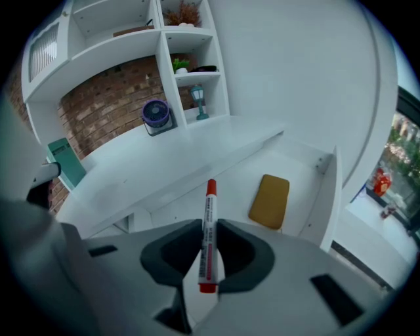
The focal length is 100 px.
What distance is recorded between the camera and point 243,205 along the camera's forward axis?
23.5 cm

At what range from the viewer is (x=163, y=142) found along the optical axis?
14.17 inches

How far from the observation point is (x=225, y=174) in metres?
0.34

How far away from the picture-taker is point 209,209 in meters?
0.12

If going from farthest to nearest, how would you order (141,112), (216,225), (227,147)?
(141,112) → (227,147) → (216,225)

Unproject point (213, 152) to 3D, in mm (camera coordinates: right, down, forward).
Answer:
(5, -38, 212)

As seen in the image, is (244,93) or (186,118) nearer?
(244,93)

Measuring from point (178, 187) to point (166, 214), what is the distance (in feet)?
0.48

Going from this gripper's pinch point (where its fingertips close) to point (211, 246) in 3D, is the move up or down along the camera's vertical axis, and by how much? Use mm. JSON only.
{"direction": "down", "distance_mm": 31}

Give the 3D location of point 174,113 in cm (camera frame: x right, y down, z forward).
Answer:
(-21.2, -32.5, 51.1)

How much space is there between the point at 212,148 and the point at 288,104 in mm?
445

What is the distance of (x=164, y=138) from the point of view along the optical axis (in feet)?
1.32

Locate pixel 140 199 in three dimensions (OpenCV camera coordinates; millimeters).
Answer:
(-113, 47, 137)

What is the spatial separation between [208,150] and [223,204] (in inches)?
5.68

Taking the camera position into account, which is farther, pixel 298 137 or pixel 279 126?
pixel 298 137

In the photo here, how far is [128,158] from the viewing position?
306 millimetres

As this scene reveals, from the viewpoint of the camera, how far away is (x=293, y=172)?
0.28m

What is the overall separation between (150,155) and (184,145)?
109mm

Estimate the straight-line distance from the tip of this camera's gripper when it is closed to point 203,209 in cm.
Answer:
15.2

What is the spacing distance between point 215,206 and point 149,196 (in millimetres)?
106

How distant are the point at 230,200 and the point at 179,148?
19.9 centimetres

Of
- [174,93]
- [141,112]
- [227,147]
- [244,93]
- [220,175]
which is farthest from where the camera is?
[141,112]

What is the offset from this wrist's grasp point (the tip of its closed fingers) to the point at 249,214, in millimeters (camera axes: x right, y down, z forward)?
(96, 50, 101)

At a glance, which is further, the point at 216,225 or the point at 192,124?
the point at 192,124

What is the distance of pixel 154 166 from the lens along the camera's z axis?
0.21 meters

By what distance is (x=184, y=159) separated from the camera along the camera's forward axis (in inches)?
8.41

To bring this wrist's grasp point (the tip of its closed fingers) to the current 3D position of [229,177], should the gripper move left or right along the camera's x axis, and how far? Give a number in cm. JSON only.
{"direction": "right", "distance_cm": 6.8}
